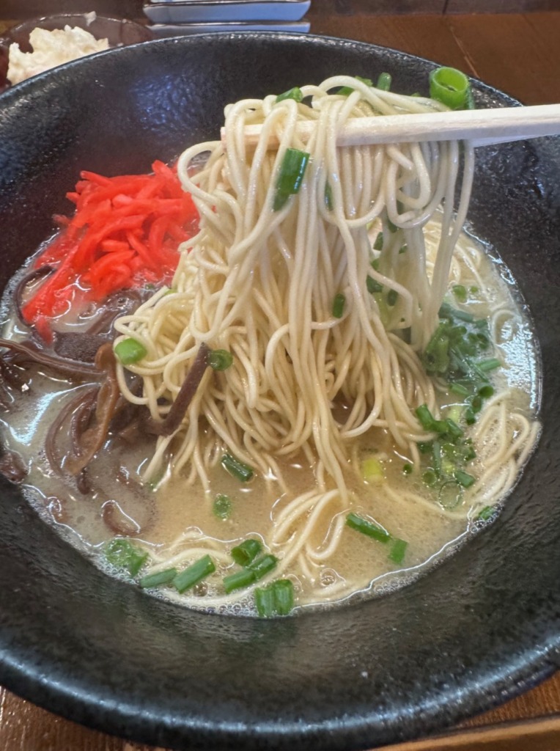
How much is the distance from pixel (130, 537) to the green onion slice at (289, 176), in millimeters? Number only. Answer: 110
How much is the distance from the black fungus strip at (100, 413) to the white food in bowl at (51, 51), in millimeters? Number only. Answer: 182
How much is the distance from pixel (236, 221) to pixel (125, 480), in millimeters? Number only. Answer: 84
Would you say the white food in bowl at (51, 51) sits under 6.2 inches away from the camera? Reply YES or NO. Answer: NO
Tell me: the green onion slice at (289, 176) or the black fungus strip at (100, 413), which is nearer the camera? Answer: green onion slice
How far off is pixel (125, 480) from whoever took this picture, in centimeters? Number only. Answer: 23.5
